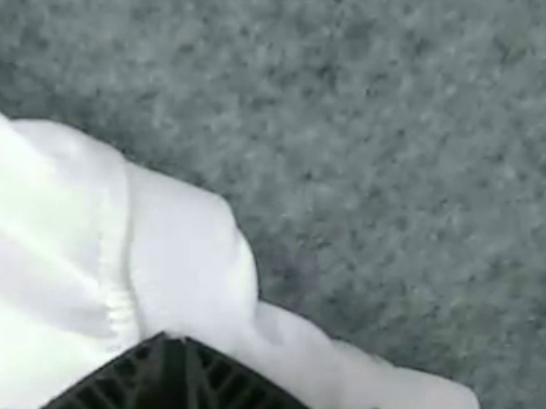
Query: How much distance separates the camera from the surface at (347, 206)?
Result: 11.7 centimetres.
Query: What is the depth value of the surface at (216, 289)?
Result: 11.4 centimetres.
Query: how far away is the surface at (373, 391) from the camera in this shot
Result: 12.1 centimetres.
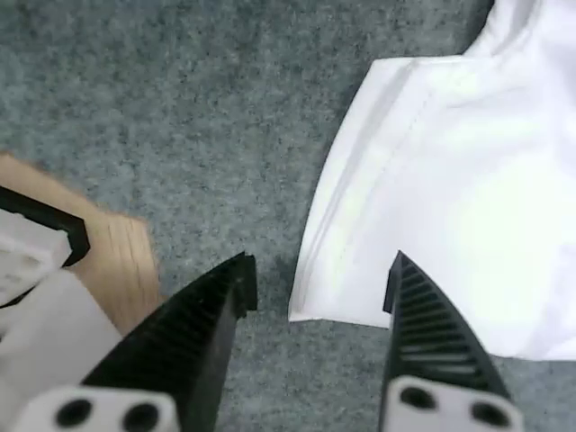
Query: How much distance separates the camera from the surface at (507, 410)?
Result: 7.2 centimetres.
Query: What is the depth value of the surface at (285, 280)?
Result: 17.8 centimetres.
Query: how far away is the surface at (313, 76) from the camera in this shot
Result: 14.4 centimetres.
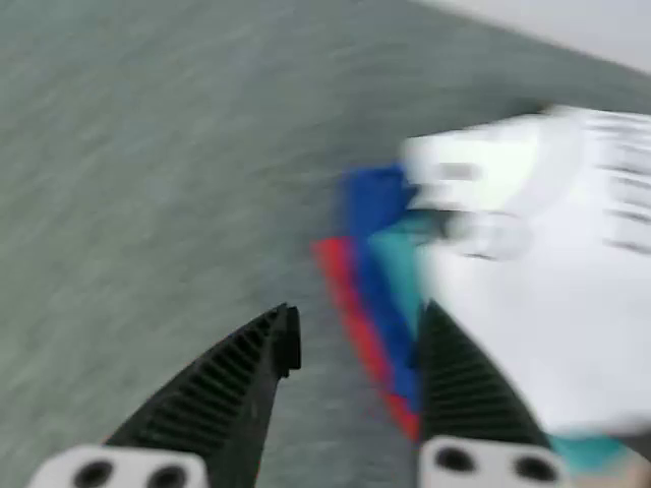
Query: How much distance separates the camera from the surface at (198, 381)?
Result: 9.7 centimetres.
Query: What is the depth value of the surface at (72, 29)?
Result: 38.2 centimetres.
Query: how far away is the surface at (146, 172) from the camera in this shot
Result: 34.7 centimetres.
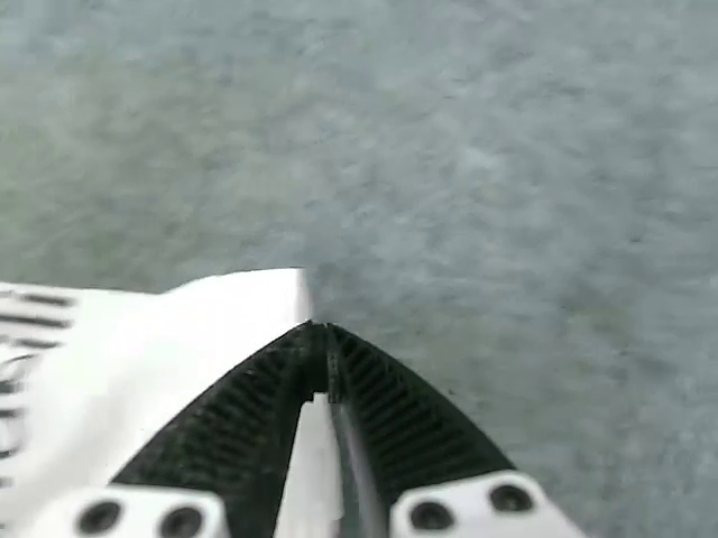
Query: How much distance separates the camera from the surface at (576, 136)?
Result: 17.7 centimetres.
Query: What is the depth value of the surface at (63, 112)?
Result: 16.8 centimetres.
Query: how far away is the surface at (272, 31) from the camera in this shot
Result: 17.6 centimetres.
